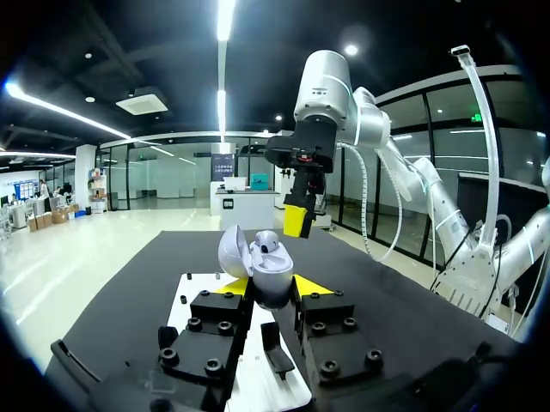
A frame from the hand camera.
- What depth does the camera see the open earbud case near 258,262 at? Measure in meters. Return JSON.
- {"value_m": 0.11}
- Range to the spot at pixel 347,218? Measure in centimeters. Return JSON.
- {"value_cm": 325}
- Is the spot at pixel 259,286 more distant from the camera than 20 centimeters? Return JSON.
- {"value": false}
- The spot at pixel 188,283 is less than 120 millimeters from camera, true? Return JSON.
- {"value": false}
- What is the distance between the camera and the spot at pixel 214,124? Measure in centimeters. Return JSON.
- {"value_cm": 410}
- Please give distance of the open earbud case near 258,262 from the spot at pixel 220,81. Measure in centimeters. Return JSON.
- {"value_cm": 298}
